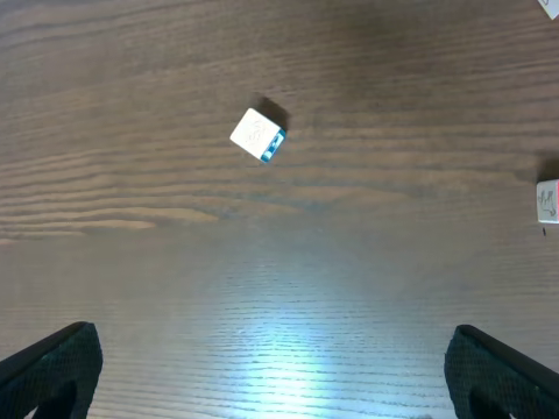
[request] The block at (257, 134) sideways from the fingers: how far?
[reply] Left by 0.9 cm.
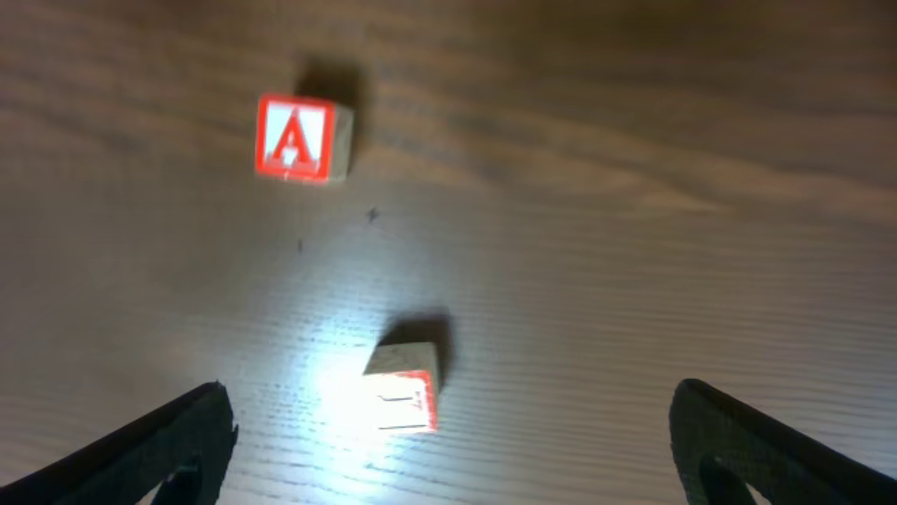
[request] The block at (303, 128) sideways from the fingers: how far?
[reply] Left by 5.4 cm.
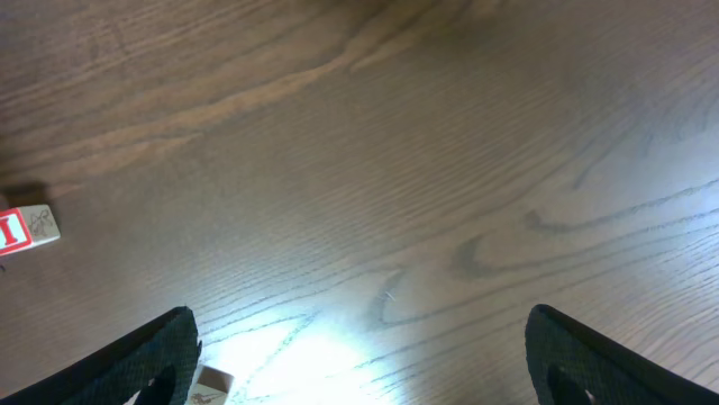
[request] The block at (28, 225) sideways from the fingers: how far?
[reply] Left by 24.7 cm.
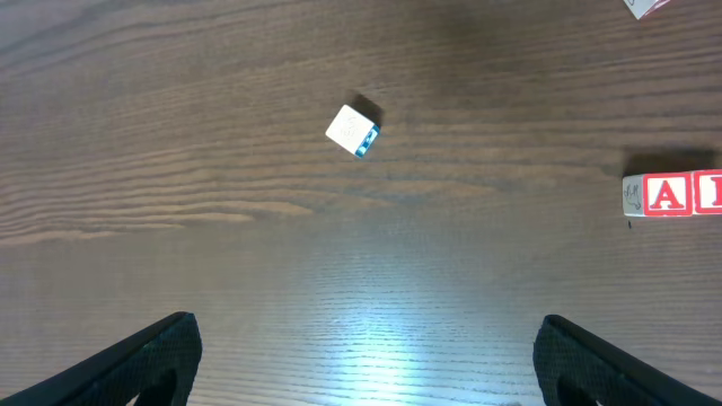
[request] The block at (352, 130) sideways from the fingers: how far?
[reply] Left by 0.9 cm.
